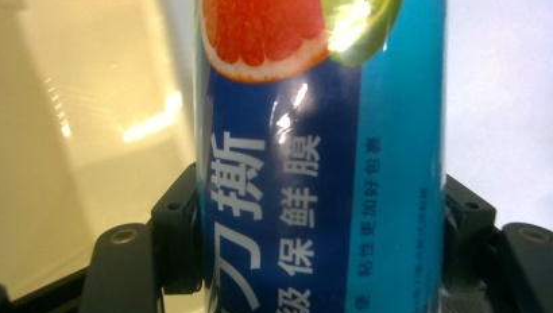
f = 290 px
> How far is the point at column 318, row 163 from me, looking through this camera in cm?
5
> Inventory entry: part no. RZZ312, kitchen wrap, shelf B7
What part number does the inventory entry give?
The part number in the entry is RZZ312.
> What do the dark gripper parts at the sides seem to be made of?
Black plastic, with metal screws or pins
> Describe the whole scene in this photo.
A shiny blue package with white Chinese lettering and a picture of cut citrus fruit is close to the camera, between dark gripper parts on either side. Behind it, there is a glossy pale yellow surface on the left and a plain whitish surface on the right.
> What distance separates the point at column 89, row 111 from the camera in cm?
29
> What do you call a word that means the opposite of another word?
A word that means the opposite of another is called an antonym.
> Which of these is closer to the viewer: pixel column 296, row 43 or pixel column 478, row 99?
pixel column 296, row 43
